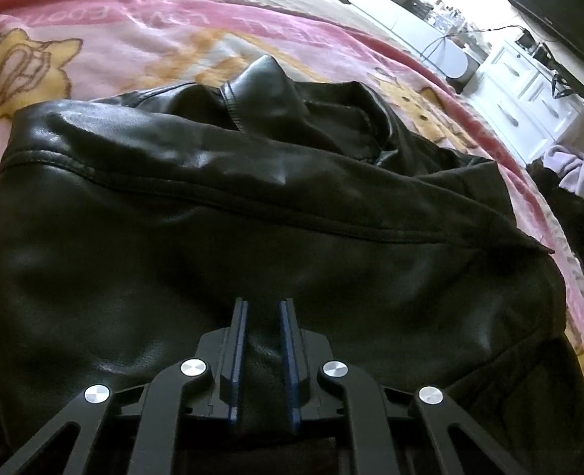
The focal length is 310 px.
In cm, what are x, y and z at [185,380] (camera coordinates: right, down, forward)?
(-2.6, 3.6, 6.9)

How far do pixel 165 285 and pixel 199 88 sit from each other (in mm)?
147

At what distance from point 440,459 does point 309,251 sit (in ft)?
0.341

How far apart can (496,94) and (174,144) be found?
1.605m

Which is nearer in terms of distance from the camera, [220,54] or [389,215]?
[389,215]

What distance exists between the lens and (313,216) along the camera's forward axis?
147 millimetres

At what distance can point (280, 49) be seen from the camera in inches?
14.04

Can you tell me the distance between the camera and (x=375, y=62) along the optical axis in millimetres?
487

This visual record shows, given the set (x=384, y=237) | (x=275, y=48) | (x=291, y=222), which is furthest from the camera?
(x=275, y=48)

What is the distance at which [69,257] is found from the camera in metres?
0.088

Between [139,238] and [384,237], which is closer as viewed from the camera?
[139,238]

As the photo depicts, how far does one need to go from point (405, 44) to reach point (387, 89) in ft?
4.816

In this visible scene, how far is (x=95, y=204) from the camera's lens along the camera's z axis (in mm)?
100

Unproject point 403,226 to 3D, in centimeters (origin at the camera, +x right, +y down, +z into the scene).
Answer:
(6.7, -0.6, 17.8)

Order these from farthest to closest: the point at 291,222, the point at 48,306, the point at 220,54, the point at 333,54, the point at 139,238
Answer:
1. the point at 333,54
2. the point at 220,54
3. the point at 291,222
4. the point at 139,238
5. the point at 48,306

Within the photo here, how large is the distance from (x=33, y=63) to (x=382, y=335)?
1.108 ft

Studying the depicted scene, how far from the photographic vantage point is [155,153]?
0.117 meters

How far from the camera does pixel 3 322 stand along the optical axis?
65mm

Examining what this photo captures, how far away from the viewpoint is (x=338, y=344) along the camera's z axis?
0.400ft

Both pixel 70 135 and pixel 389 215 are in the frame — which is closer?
pixel 70 135

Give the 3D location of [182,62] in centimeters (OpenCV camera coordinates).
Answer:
(-10.2, -17.1, 25.5)

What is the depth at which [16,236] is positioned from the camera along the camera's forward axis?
0.260 ft

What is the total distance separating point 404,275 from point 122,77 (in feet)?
0.852
